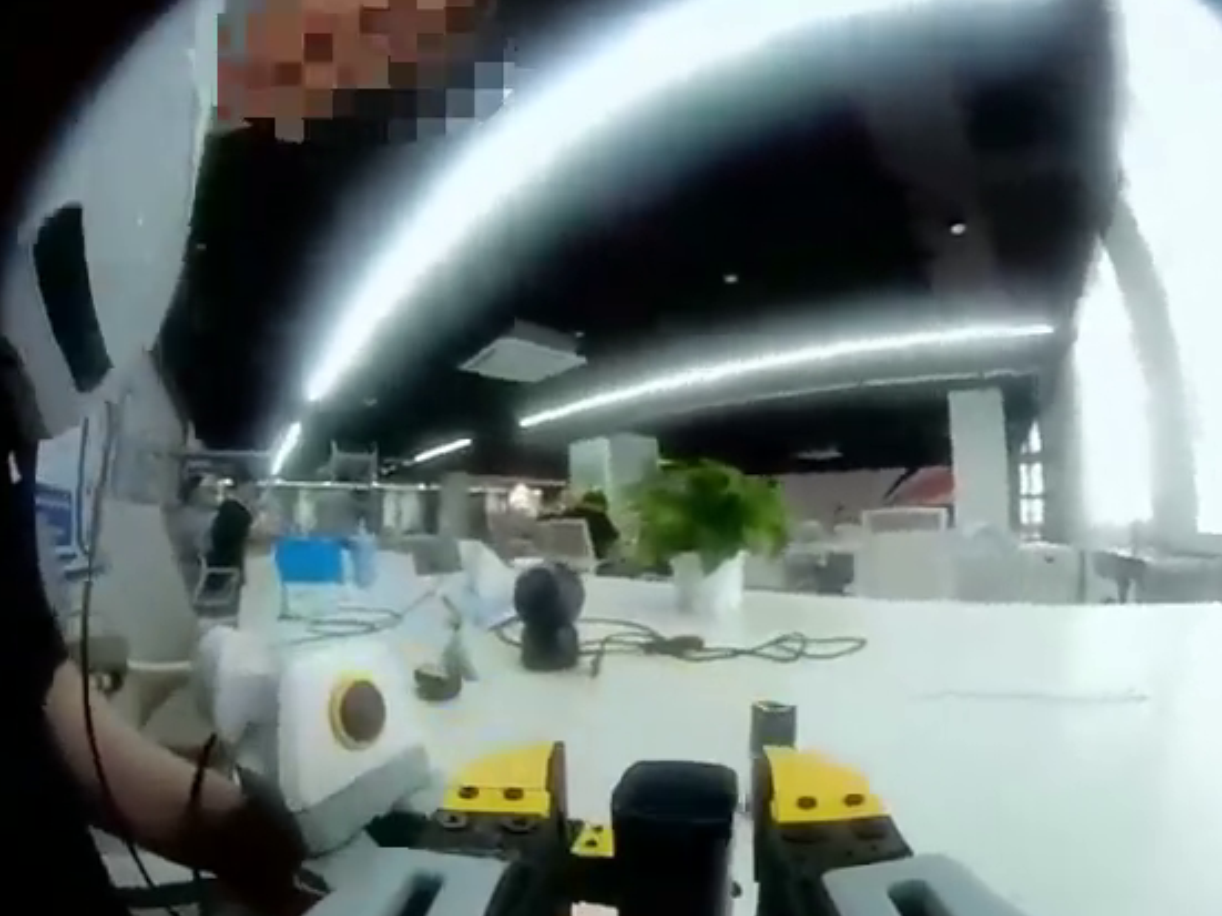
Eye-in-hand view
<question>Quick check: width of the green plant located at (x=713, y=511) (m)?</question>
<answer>0.284 m</answer>
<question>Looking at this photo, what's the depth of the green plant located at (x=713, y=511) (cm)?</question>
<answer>86.3 cm</answer>
